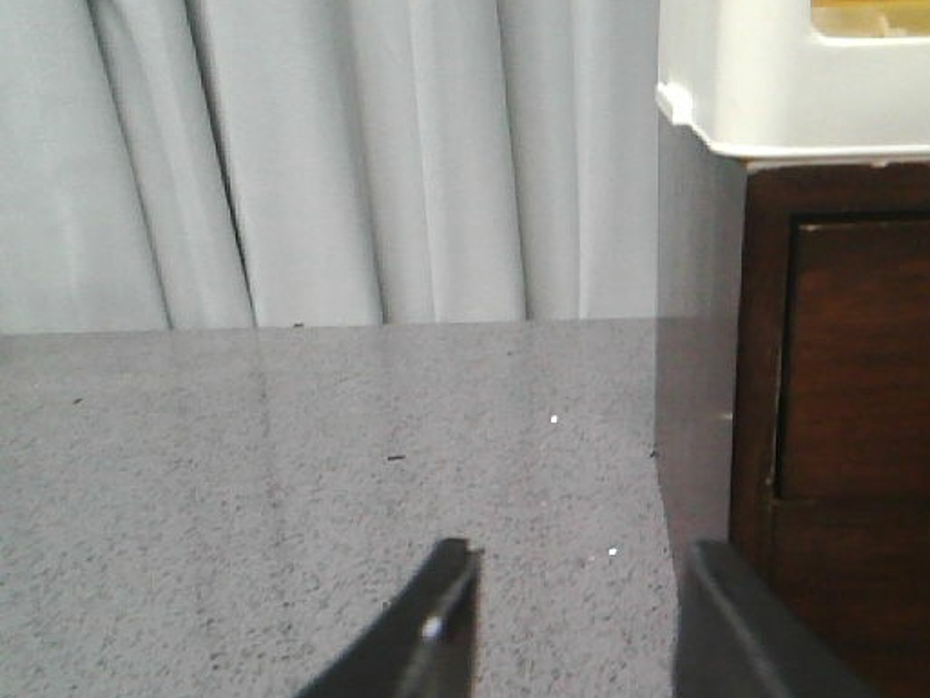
- the drawer at [900, 407] offset from gripper (L/R): Right: 3.4 in
